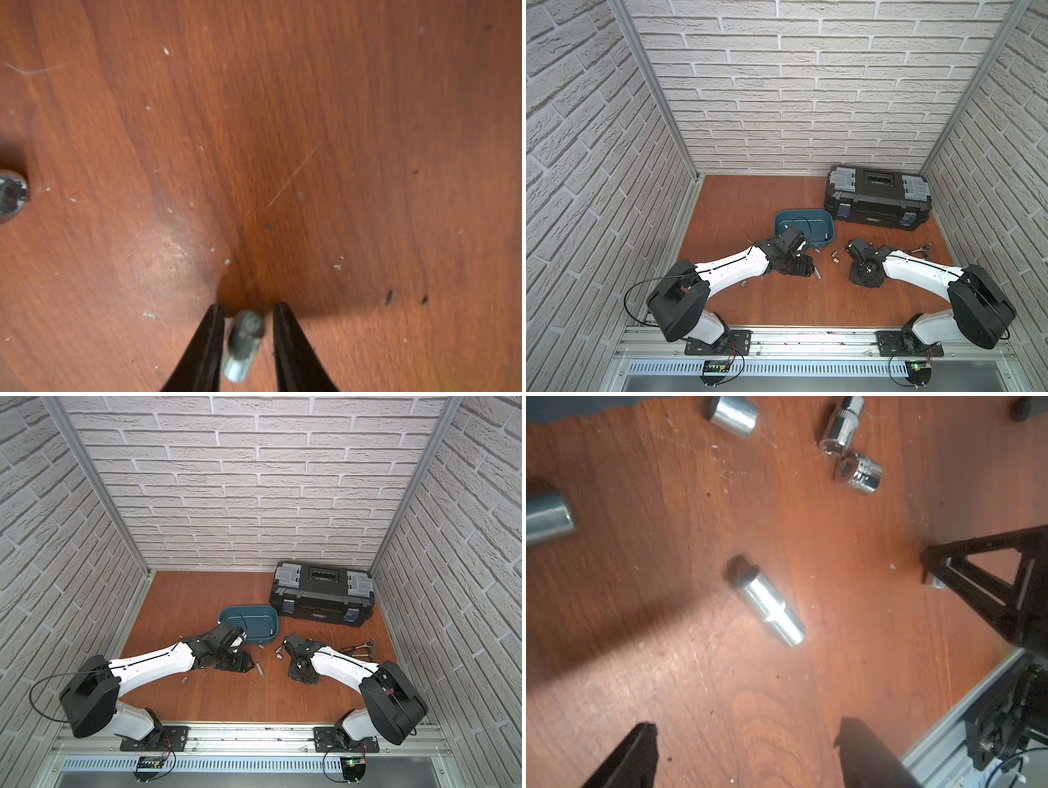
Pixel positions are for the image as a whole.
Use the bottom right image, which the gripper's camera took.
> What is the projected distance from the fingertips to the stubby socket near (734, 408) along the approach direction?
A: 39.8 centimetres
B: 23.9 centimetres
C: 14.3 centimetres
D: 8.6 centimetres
D
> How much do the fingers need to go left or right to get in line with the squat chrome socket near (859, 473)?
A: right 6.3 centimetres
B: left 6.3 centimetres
A
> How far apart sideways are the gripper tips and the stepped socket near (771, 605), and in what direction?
right 1.0 centimetres
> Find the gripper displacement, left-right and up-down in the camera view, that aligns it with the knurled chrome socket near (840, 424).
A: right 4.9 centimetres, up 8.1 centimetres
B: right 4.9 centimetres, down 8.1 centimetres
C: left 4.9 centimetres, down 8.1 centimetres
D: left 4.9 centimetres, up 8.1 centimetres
A
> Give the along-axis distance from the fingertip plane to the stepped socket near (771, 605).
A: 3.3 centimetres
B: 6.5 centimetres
B
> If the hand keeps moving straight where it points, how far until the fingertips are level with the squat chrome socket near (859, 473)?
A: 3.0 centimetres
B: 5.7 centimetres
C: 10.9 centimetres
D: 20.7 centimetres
C
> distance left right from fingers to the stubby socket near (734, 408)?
left 0.8 centimetres
